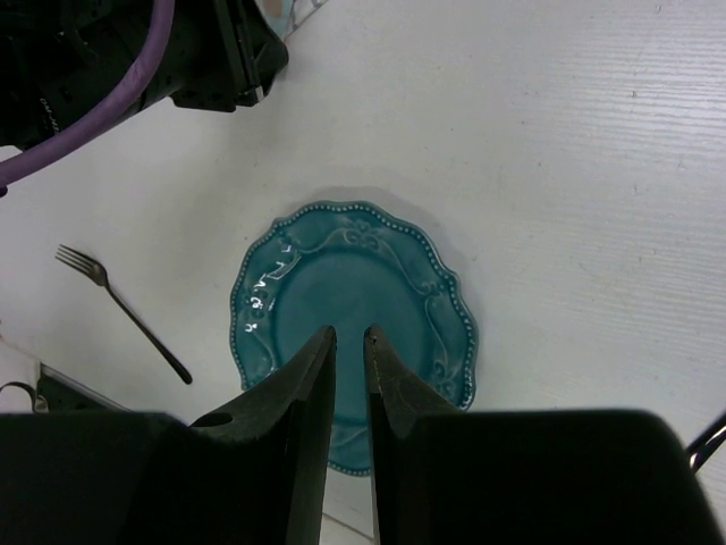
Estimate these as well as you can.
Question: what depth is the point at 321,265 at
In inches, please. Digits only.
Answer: 13.5

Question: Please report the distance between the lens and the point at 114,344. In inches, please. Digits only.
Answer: 19.2

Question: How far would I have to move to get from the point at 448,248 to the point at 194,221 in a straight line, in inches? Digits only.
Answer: 9.4

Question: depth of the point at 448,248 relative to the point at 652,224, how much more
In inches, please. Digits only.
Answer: 2.1

